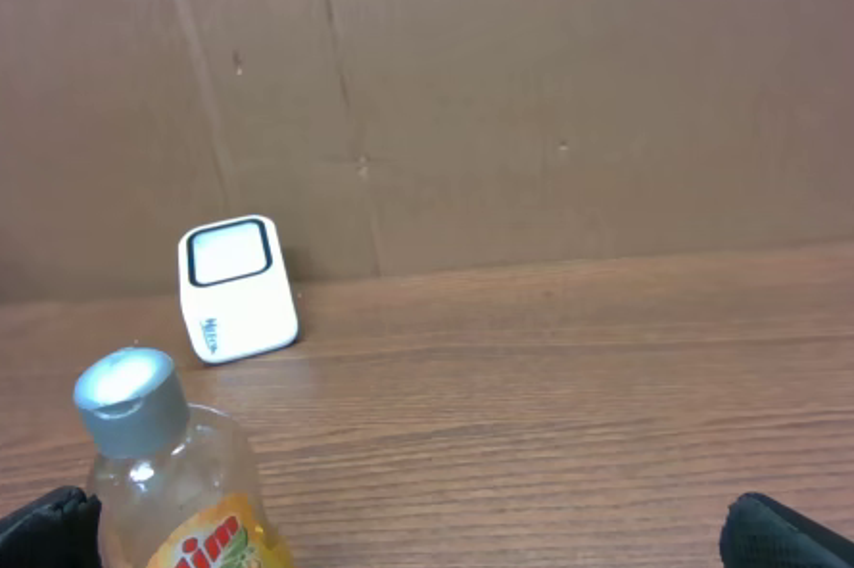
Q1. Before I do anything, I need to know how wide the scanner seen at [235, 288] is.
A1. 8.9 centimeters.

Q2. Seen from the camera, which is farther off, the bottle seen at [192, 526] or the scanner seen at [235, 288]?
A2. The scanner.

